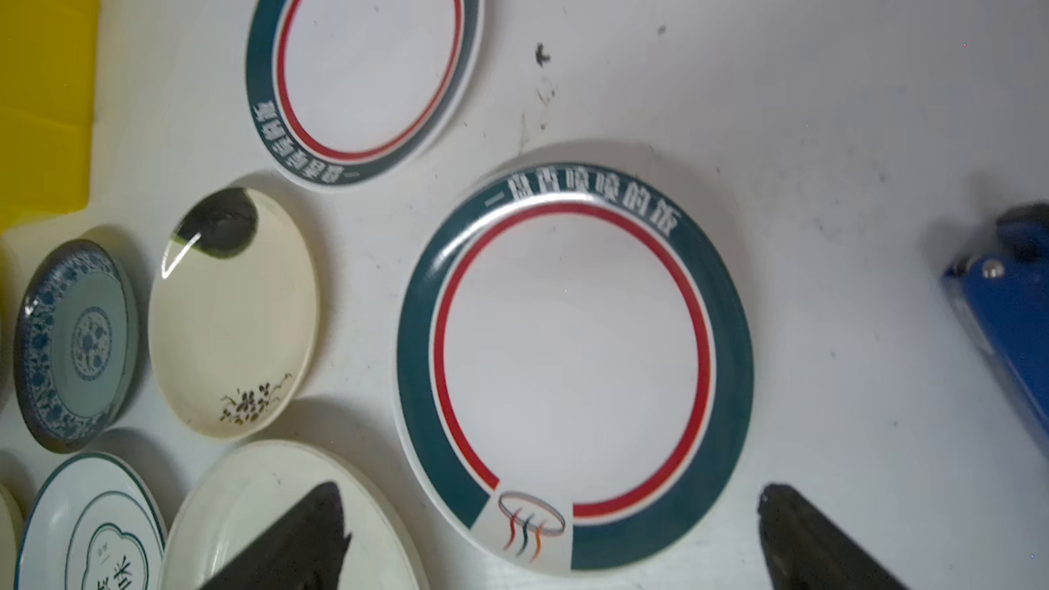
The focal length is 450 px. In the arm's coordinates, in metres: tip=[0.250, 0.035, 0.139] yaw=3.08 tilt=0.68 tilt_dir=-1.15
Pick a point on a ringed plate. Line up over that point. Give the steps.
Ringed plate: at (575, 365)
Where the gripper would land: (640, 393)
Error right in the image ≈ -0.032 m
Error up in the image ≈ 0.011 m
Image right, in the arm's axes = (cos(yaw), sin(yaw)) = (cos(3.08), sin(3.08)) = (-0.998, 0.062)
Image up, in the arm's axes = (-sin(yaw), cos(yaw)) = (-0.062, -0.998)
Move = error right · image right + error up · image up = -0.032 · (-0.998, 0.062) + 0.011 · (-0.062, -0.998) = (0.031, -0.013) m
Target = tip + move = (0.250, 0.035) + (0.031, -0.013) = (0.281, 0.022) m
Distance to move = √(0.031² + (-0.013)²) = 0.034 m
Lined up already (within 0.02 m)? 0.034 ≥ 0.02, so no
